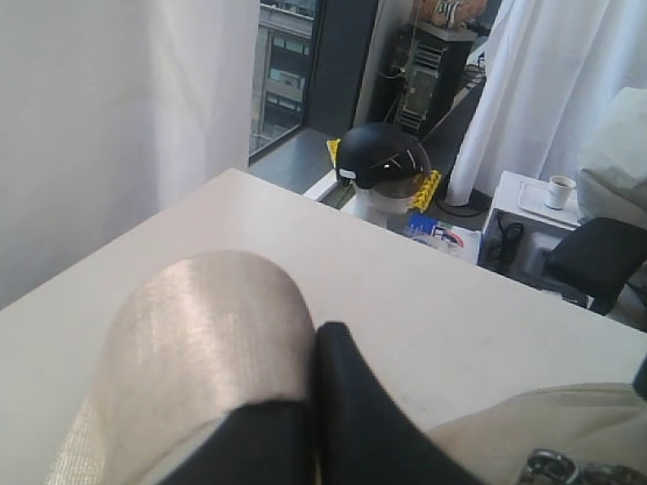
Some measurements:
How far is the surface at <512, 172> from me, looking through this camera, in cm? 334.2 centimetres
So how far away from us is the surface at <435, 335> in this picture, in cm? 59.3 centimetres
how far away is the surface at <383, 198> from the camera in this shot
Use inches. 106.6 inches
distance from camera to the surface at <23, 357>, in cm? 49.9 centimetres
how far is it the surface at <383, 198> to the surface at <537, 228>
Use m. 0.786 metres
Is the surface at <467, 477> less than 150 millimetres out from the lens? Yep
